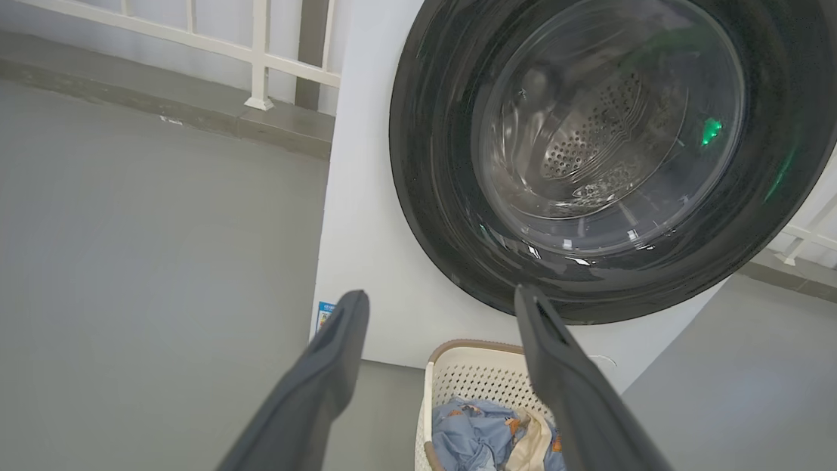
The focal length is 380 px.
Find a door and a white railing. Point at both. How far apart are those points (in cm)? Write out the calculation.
Door: pixel (619, 143), depth ~ 45.8 cm
White railing: pixel (257, 51), depth ~ 105.8 cm
Gap in the image plane ~ 86.9 cm
Depth gap = 105.8 - 45.8 = 60.0 cm
Total distance = sqrt(gap in the image plane**2 + depth gap**2) = sqrt(86.9**2 + 60.0**2) = 105.6 cm
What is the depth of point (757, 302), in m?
1.288
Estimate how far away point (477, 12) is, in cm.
31.6
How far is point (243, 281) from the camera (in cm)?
68.2
